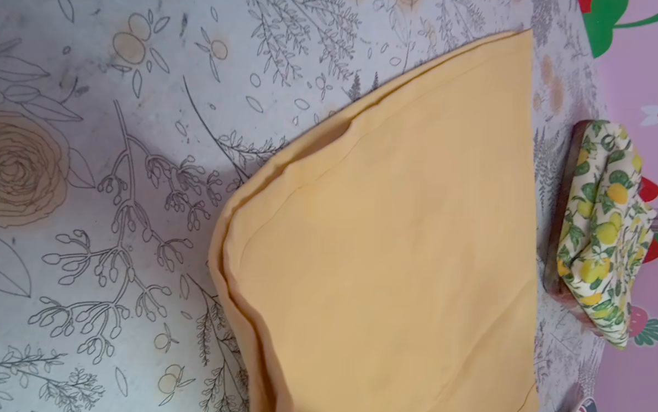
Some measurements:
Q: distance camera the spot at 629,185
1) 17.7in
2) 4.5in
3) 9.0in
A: 1)
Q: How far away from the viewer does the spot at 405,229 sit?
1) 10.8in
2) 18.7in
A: 1)
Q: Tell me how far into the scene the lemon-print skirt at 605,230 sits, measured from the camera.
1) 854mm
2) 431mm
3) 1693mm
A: 2)
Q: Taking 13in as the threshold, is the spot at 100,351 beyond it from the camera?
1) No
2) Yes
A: 1)
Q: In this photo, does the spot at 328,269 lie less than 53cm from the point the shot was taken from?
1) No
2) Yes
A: 2)
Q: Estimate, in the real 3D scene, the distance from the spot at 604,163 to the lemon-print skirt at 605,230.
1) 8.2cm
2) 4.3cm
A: 1)
